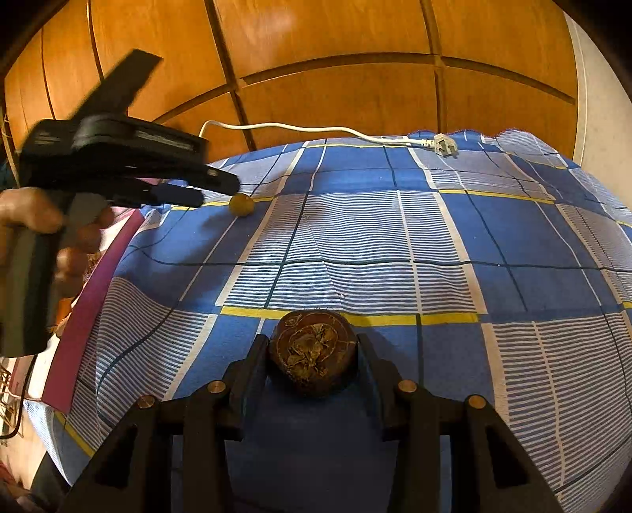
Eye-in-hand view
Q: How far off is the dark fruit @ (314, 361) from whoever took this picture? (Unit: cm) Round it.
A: Looks like 10 cm.
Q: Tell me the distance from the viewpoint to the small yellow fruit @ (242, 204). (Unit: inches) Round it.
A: I'd estimate 9 in.
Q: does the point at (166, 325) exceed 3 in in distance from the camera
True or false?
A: true
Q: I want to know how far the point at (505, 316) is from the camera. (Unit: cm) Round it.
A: The depth is 11 cm.
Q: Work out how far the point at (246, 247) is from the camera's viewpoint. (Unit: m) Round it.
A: 0.21 m or so.
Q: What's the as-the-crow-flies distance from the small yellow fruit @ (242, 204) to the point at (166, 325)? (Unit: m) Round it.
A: About 0.14 m.
